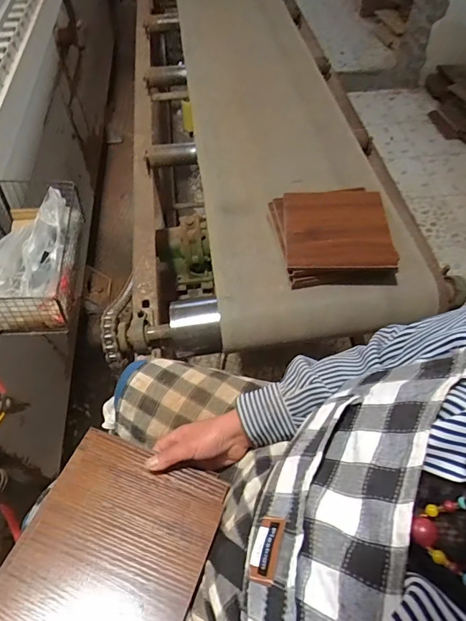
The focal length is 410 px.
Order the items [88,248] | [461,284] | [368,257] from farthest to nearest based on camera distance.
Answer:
[88,248], [461,284], [368,257]

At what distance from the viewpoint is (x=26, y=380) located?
1.153m

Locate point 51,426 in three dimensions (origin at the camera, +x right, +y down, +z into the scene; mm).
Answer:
(-536, 343, 1201)

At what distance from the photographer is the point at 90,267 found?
1624mm

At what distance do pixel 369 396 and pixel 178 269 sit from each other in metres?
1.101

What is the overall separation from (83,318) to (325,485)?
4.621 ft

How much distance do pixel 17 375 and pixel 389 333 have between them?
3.395ft

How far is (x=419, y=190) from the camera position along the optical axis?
84.67 inches

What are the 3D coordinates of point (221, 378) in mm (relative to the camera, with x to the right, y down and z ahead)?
(-17, 98, 586)

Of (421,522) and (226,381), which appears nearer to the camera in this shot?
(421,522)

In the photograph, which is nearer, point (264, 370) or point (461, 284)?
point (461, 284)

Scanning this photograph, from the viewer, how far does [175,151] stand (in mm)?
1078

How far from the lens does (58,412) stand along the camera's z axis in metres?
1.218

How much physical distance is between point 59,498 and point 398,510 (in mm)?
397

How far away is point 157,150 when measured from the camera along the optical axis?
1097 millimetres

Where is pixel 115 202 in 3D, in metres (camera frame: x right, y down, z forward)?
(-0.607, -0.555, 2.088)

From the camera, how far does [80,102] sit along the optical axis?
71.63 inches

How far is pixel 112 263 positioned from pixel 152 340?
1.066m

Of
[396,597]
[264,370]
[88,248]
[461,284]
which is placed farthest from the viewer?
[88,248]

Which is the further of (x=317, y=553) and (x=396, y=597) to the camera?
(x=317, y=553)

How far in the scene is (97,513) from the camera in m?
0.461

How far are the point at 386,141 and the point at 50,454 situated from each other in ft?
8.263

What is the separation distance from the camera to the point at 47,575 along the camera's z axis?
417 mm
